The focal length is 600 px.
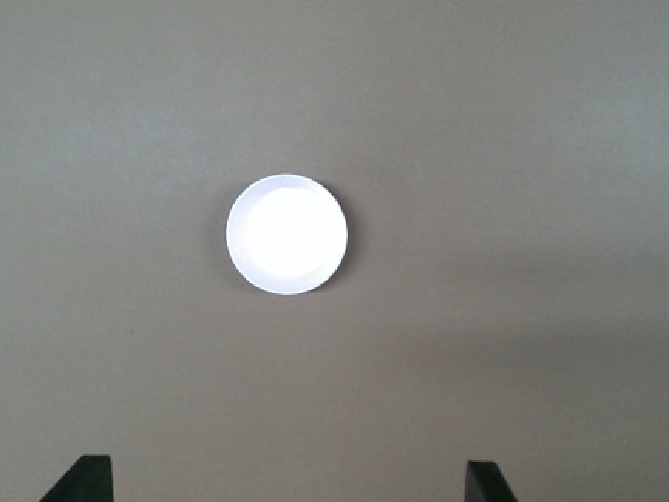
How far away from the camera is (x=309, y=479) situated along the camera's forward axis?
2.168 ft

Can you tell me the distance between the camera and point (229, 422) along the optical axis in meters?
0.658

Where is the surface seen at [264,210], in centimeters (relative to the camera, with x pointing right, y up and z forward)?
(-7.3, 4.2, 63.1)

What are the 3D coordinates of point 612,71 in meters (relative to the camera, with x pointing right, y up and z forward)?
(0.282, 0.181, 0.612)

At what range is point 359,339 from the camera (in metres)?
0.645

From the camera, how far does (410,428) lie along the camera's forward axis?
0.652 metres

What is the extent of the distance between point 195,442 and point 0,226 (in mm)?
319

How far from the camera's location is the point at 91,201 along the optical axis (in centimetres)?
63.9

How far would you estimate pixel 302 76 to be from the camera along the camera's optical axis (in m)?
0.622

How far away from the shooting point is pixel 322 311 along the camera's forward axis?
0.644 metres

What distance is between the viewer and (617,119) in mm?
616

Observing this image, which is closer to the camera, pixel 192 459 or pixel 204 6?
pixel 204 6

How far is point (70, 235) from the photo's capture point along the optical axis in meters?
0.643

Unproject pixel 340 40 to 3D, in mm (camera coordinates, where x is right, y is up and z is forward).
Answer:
(6, 214, 617)

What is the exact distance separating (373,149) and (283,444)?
13.23 inches

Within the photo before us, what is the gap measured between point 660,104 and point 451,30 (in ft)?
0.739

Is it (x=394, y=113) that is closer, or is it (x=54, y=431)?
(x=394, y=113)

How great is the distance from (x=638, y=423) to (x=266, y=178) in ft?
1.564

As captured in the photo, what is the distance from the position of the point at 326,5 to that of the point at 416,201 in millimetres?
219

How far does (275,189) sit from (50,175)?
245 millimetres
